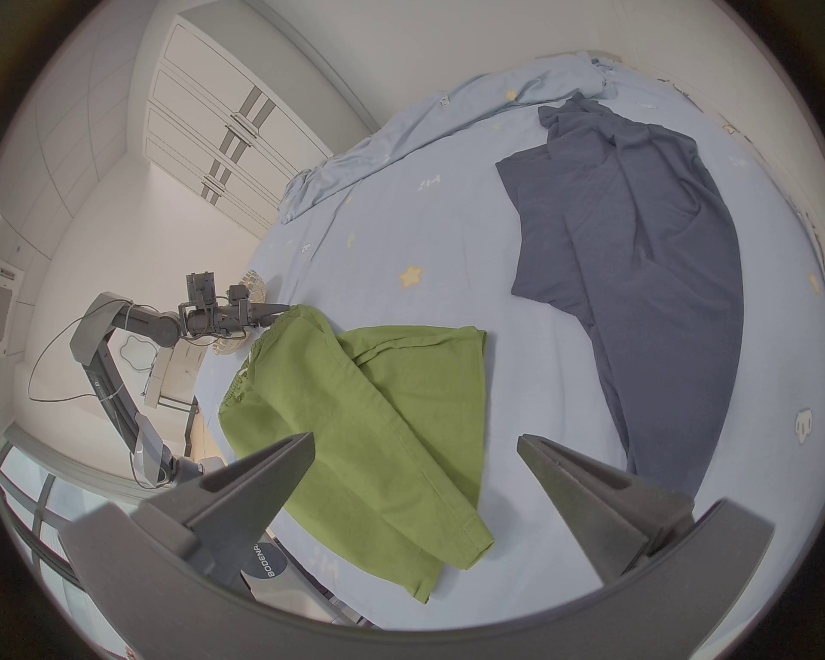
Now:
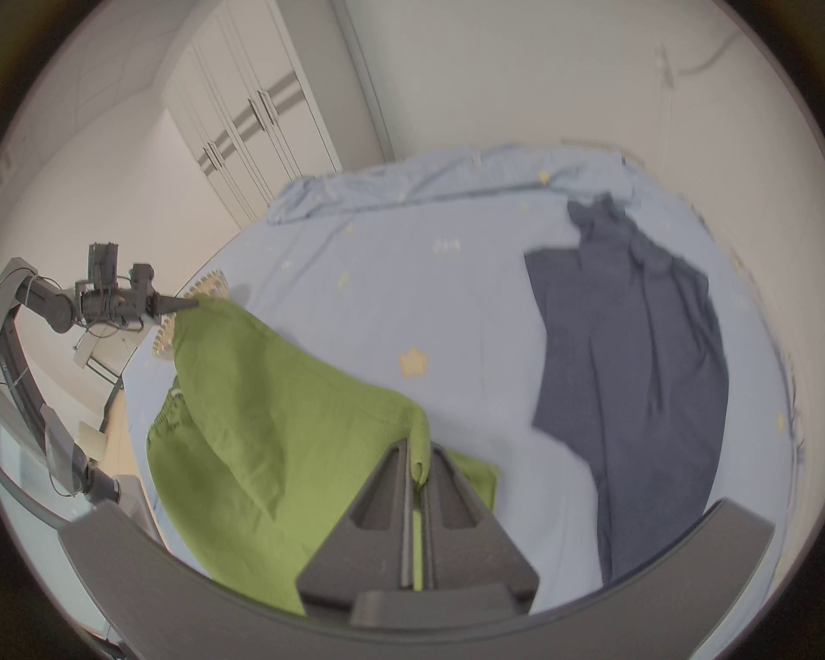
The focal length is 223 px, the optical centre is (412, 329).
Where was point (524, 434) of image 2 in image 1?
[507, 303]
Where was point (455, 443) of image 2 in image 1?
[449, 324]
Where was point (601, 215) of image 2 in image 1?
[572, 110]
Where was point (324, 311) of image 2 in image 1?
[340, 267]
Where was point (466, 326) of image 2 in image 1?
[450, 236]
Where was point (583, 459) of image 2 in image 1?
[569, 313]
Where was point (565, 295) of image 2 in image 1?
[535, 184]
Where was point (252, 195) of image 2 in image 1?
[261, 206]
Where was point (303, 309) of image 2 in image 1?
[324, 272]
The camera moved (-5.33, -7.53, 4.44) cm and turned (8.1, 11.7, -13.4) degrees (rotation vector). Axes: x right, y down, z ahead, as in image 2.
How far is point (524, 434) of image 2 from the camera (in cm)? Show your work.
Match in image 1: (507, 303)
Lens distortion: too large to triangulate
Estimated depth ≈ 18.4 cm
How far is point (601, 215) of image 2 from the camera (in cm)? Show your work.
Match in image 1: (572, 110)
Lens distortion: too large to triangulate
Estimated depth ≈ 33.2 cm
